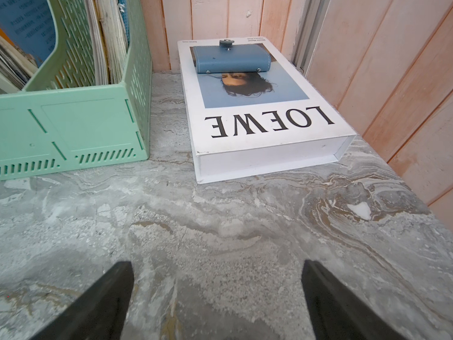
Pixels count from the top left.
**Question:** Is the matt card-covered book at pixel (264, 124) right of the gripper or left of it?
**Answer:** Right

**Question:** What is the separation between the fingertips and the perforated mint plastic file rack at pixel (43, 129), in mm?
**Answer:** 203 mm

**Question:** Tell me the distance from the viewpoint to the matt card-covered book at pixel (264, 124). (Unit: mm)
**Answer:** 223 mm

